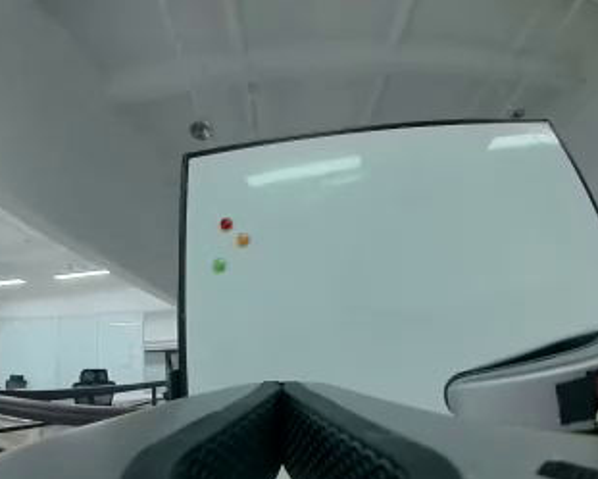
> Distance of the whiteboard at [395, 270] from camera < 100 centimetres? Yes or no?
Yes
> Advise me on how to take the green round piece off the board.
Pinch its sides gently and pull straight off.
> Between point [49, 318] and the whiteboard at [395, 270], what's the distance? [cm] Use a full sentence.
Measured in 3D, the distance from point [49, 318] to the whiteboard at [395, 270] is 651 centimetres.
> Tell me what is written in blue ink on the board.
Nothing is written on the board; it only has small round colored pieces and light reflections on it.
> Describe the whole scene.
A large dark-framed whiteboard stands in a bright indoor room, with a few small round colored magnets near its left side. Part of a gripper shows along the bottom edge, and dark chairs and ceiling lights are visible in the background on the left.
